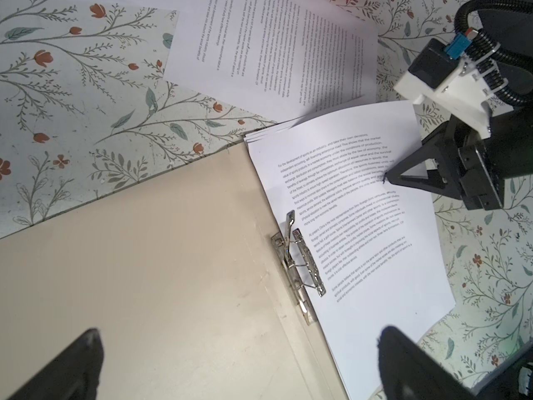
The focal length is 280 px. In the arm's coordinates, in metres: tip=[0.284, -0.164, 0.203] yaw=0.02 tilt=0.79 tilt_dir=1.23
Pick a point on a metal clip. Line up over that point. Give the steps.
Metal clip: pixel (298, 261)
Spot straight below the gripper: (170, 292)
Offset right in the image ≈ 0.142 m
Offset up in the image ≈ 0.026 m
Image right, in the arm's axes = (cos(yaw), sin(yaw)) = (cos(0.02), sin(0.02)) = (1.000, 0.020)
Image up, in the arm's axes = (-sin(yaw), cos(yaw)) = (-0.020, 1.000)
Move = offset right * image right + offset up * image up = 0.142 * (1.000, 0.020) + 0.026 * (-0.020, 1.000) = (0.141, 0.029) m
Target = tip + move = (0.284, -0.164) + (0.141, 0.029) = (0.425, -0.135) m
Distance to move = sqrt(0.141^2 + 0.029^2) = 0.144 m
Lined up before the move (within 0.02 m)? 0.144 >= 0.02, so no
